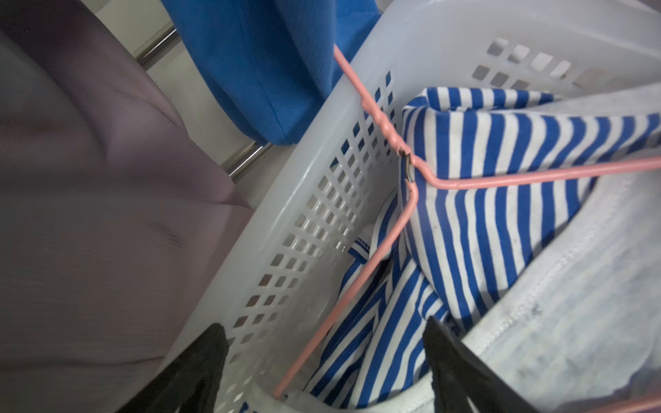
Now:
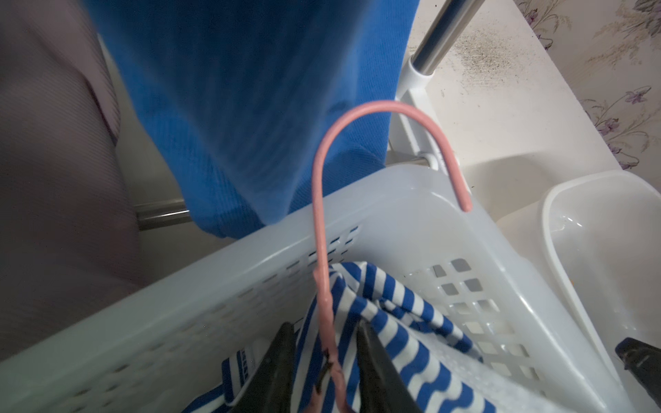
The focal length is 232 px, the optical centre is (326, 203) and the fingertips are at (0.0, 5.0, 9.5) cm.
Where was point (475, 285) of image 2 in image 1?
[518, 53]
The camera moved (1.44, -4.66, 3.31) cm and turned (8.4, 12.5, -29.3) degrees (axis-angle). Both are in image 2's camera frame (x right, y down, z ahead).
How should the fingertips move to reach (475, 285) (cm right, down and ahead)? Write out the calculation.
Same point in image 1: (518, 53)
Lens distortion: small, but non-square pixels can throw off triangulation
Depth ~ 11.1 cm
Right of the camera ~ 7.2 cm
Down from the camera ~ 3.7 cm
From the fingertips = (right, down, depth) - fingertips = (7.2, 3.7, 11.1) - (0.0, 5.0, 9.5) = (7.2, -1.3, 1.6) cm
Between the fingers? no
